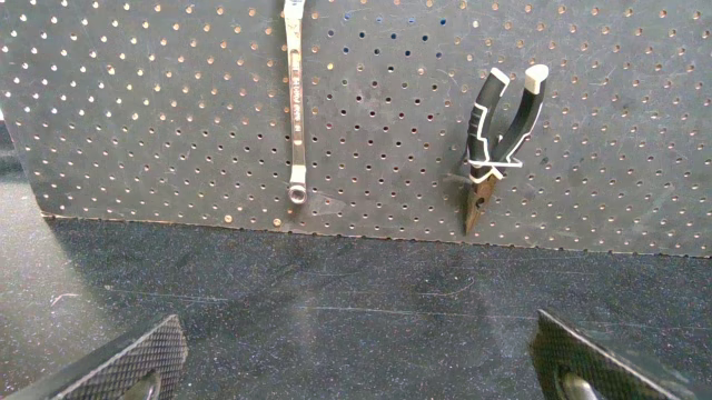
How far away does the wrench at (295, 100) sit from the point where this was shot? around 308 mm
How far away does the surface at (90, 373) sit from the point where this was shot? around 69 mm
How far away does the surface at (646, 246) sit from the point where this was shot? around 367 mm
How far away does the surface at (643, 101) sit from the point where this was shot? around 306 mm
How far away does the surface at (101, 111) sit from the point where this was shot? around 334 mm
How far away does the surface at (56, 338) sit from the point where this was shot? around 260 mm
